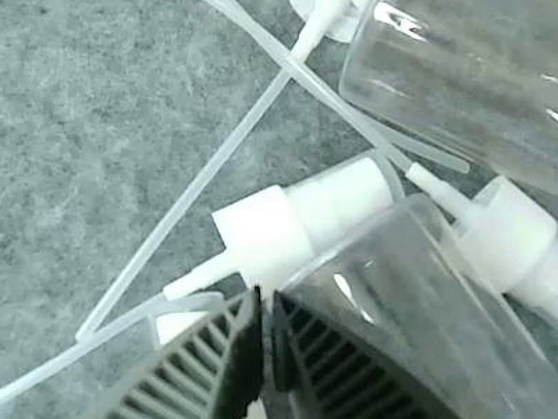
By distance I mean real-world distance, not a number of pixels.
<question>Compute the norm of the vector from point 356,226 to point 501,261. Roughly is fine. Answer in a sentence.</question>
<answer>Taking depth into account, point 356,226 and point 501,261 are 3 centimeters apart.</answer>
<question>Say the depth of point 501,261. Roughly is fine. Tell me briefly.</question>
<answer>The camera depth at point 501,261 is 13 centimeters.</answer>
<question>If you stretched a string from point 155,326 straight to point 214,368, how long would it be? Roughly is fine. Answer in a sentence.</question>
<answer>The direct distance between point 155,326 and point 214,368 works out to 4 centimeters.</answer>
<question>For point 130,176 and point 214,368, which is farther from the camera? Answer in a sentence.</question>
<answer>Measured from the camera, the farther of point 130,176 and point 214,368 is point 130,176.</answer>
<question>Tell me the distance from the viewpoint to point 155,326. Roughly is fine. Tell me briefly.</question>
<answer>The camera depth at point 155,326 is 14 centimeters.</answer>
